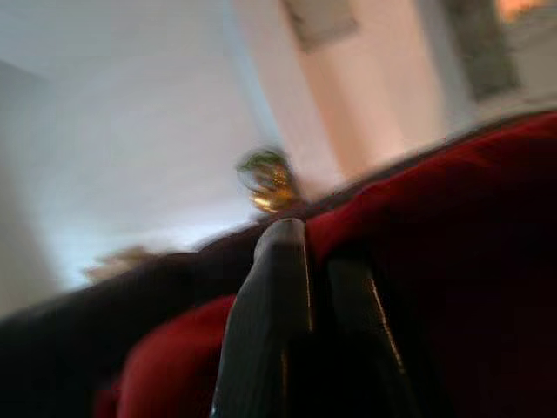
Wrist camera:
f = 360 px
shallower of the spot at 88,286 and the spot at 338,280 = The spot at 338,280.
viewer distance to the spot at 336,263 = 6.8 cm.
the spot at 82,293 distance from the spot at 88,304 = 3.8 cm.
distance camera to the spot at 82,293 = 82.2 cm.
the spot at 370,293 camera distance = 6.3 cm.
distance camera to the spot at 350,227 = 7.2 cm.
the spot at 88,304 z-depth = 80.1 cm.
